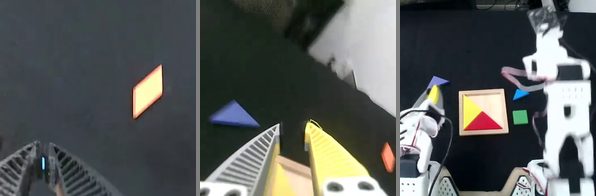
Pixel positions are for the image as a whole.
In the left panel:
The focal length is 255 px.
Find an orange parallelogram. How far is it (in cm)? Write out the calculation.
Position in the image: (148, 90)
Edge pixels: (139, 82), (156, 101)
Apparent size = √((156 - 139)² + (101 - 82)²) = 25 px
True size ≈ 3.0 cm
Depth = focal length · true size / apparent size = 255 · 3.0 / 25 = 30.6 cm
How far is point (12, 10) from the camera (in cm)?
31.2
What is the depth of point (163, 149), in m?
0.30
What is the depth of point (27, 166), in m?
0.11
